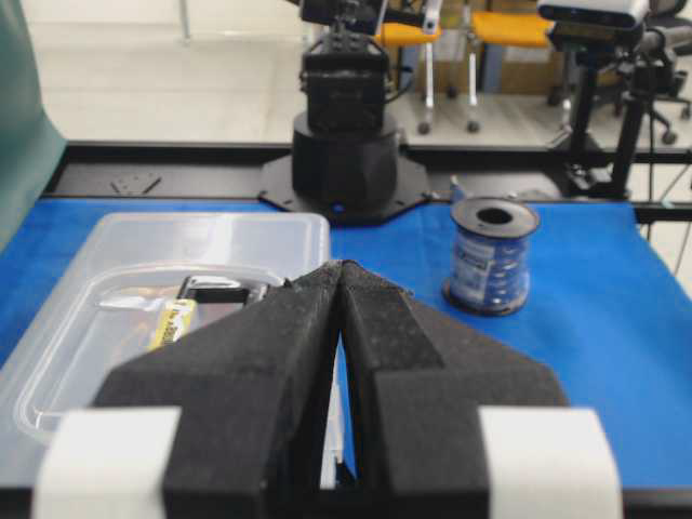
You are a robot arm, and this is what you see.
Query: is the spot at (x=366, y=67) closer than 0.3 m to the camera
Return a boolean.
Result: false
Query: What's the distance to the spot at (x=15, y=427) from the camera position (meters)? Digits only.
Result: 0.089
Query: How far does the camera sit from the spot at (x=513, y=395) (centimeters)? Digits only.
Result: 6.1
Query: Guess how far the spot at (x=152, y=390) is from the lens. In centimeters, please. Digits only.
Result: 6.3
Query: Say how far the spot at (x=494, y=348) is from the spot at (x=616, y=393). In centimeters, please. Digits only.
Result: 3.0
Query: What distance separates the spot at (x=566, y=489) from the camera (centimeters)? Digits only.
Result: 5.4
